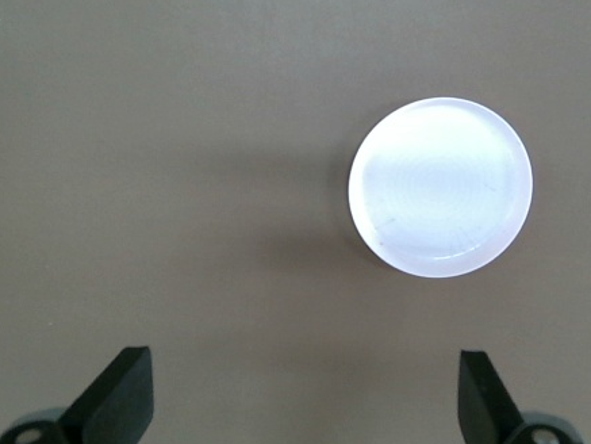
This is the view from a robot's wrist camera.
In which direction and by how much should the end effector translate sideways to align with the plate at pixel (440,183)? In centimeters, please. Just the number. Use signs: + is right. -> 11.2
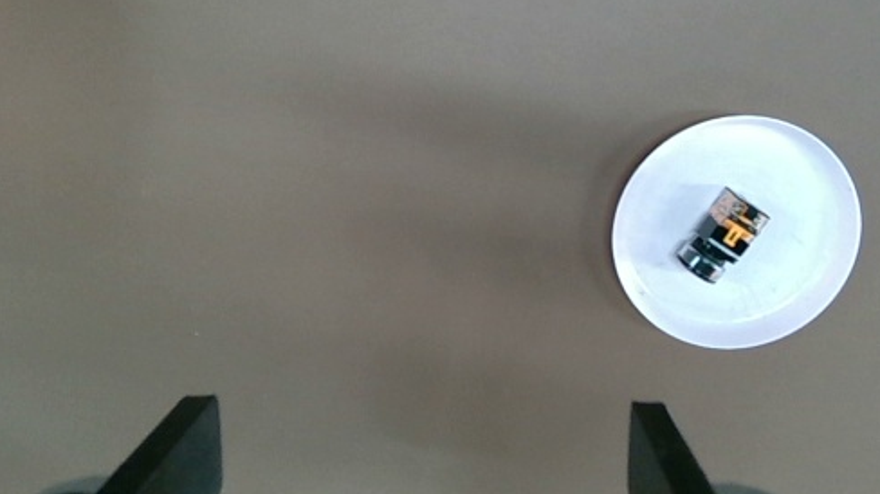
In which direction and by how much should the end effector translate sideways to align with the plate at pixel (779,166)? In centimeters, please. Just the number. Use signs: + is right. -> 24.4
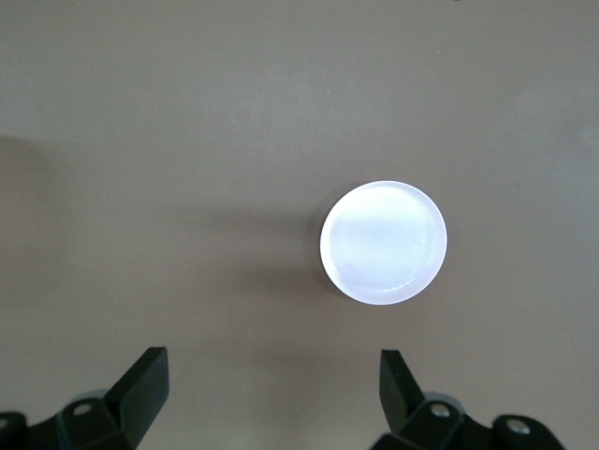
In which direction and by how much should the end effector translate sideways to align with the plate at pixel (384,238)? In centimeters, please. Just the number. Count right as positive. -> 13.7
